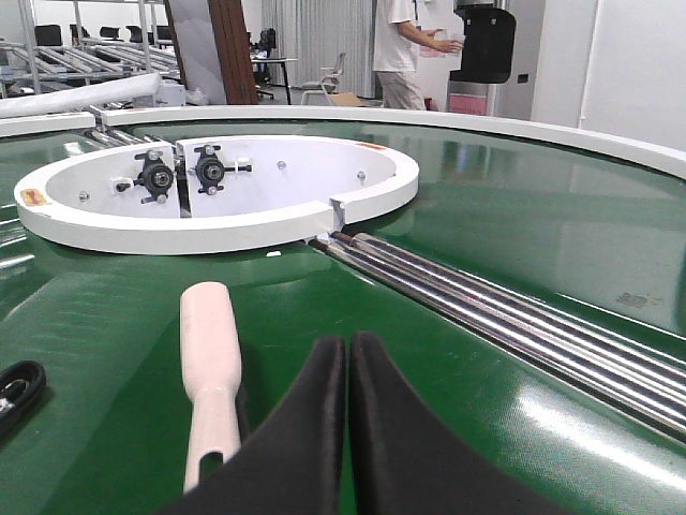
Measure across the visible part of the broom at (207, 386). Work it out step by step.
Actual size ≈ 3.4 cm
Endpoints: (184, 387), (240, 386)
Size in pixels = √((240 - 184)² + (387 - 386)²) = 56 px
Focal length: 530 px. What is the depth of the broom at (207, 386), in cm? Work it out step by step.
Depth = focal length × actual size / size in pixels = 530 × 3.4 / 56 = 32.2 cm
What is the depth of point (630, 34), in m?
3.108
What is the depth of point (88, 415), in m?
0.375
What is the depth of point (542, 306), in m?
0.532
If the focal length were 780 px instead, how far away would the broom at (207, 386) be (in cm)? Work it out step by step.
Depth = focal length × actual size / size in pixels = 780 × 3.4 / 56 = 47.4 cm
